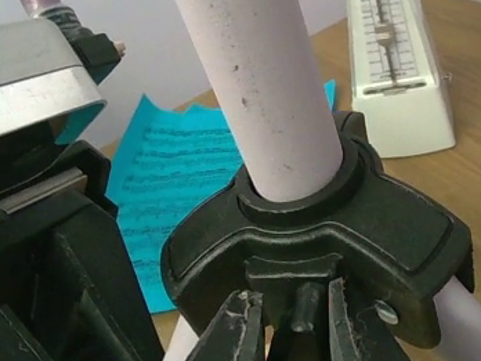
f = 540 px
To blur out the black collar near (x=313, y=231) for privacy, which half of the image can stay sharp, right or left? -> Left
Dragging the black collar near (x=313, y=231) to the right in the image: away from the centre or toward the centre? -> Away from the centre
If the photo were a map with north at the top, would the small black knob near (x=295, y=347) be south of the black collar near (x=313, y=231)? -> Yes
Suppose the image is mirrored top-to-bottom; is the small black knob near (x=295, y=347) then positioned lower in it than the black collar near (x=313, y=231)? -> No
